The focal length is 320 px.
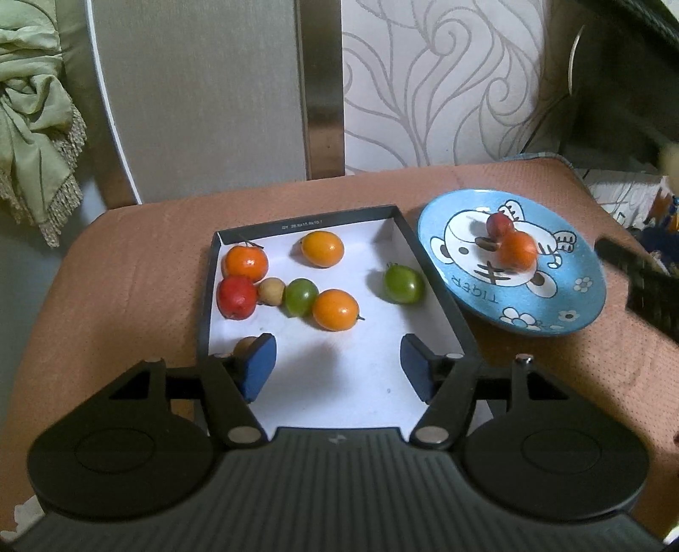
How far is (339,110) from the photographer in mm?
391

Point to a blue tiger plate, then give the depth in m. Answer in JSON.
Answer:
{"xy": [569, 293], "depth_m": 0.244}

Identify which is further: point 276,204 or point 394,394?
point 276,204

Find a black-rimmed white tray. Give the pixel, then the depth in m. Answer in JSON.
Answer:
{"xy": [418, 272], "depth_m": 0.249}

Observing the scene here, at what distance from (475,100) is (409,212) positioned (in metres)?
0.311

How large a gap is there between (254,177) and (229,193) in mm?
65

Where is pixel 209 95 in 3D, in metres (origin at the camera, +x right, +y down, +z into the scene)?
(-0.169, -0.224, 0.345)

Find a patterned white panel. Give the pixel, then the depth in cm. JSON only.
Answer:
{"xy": [425, 85], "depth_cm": 44.3}

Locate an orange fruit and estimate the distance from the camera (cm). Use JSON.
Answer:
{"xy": [516, 252], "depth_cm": 25.6}

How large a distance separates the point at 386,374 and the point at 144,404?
16.9 centimetres

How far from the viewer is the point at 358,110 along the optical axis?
17.99 inches

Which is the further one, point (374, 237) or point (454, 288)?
point (374, 237)

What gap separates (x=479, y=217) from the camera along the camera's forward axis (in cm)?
32.6

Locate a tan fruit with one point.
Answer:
[245, 346]

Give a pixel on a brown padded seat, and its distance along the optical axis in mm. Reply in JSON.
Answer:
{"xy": [127, 272], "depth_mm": 288}

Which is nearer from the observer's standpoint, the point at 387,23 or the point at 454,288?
the point at 454,288

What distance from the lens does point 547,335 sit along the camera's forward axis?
0.200 meters

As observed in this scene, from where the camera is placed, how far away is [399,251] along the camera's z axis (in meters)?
0.282

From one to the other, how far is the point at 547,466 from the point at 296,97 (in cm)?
43.6

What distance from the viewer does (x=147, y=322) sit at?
241mm

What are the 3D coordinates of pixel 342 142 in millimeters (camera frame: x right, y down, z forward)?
(5, -176, 424)

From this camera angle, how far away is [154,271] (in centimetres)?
28.7

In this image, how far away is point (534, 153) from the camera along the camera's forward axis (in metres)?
0.512
